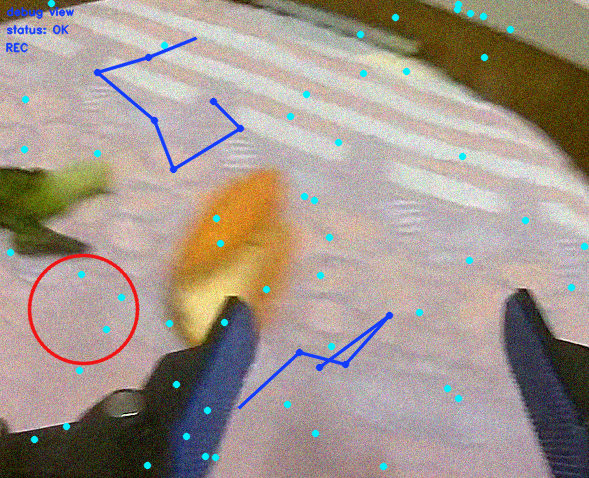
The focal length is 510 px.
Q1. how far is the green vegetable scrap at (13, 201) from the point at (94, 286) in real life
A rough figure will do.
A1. 2 in.

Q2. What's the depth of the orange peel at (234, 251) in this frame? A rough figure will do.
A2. 8 in.

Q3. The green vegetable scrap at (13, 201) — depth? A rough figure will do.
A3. 8 in.

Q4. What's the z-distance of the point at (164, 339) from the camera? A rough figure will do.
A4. 8 in.

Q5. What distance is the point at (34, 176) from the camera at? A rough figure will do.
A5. 9 in.

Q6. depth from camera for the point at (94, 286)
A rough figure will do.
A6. 8 in.

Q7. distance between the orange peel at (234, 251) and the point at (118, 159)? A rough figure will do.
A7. 4 in.

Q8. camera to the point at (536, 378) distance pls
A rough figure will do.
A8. 4 in.

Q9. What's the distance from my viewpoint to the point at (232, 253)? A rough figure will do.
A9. 8 in.

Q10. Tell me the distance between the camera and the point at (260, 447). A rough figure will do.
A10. 7 in.

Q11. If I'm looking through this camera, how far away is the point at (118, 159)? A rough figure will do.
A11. 10 in.

